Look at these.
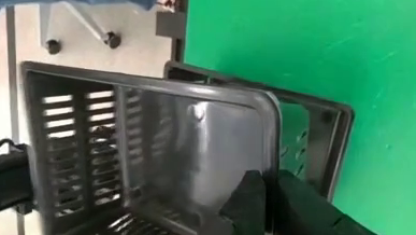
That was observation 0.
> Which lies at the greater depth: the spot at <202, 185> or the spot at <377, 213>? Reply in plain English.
In terms of distance to the camera, between the spot at <202, 185> and the spot at <377, 213> the larger belongs to the spot at <377, 213>.
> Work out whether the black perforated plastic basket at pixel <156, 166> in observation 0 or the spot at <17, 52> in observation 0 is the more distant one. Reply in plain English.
Of the black perforated plastic basket at pixel <156, 166> in observation 0 and the spot at <17, 52> in observation 0, the more distant from the viewpoint is the spot at <17, 52> in observation 0.
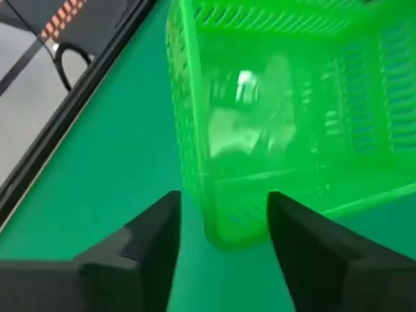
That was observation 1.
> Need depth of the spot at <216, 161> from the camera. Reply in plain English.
In this image, the depth of the spot at <216, 161> is roughly 156 millimeters.
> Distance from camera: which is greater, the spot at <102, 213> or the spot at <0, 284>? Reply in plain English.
Between the spot at <102, 213> and the spot at <0, 284>, the greater distance from the camera belongs to the spot at <102, 213>.
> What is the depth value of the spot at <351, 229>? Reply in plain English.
The spot at <351, 229> lies at roughly 327 millimeters from the camera.
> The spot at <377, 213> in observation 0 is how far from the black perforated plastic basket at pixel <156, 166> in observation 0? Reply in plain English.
From the black perforated plastic basket at pixel <156, 166> in observation 0 to the spot at <377, 213> in observation 0 it is 191 millimeters.
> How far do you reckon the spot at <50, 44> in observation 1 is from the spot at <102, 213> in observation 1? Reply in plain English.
The spot at <50, 44> in observation 1 and the spot at <102, 213> in observation 1 are 1602 millimeters apart.
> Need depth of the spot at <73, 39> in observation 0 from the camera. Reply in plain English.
From the lens, the spot at <73, 39> in observation 0 is about 1542 millimeters away.
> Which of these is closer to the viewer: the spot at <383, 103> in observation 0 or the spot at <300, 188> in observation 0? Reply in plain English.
In the depth comparison of the spot at <383, 103> in observation 0 and the spot at <300, 188> in observation 0, the closer one is the spot at <300, 188> in observation 0.
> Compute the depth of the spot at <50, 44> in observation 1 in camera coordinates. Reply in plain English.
The depth of the spot at <50, 44> in observation 1 is 1559 millimeters.
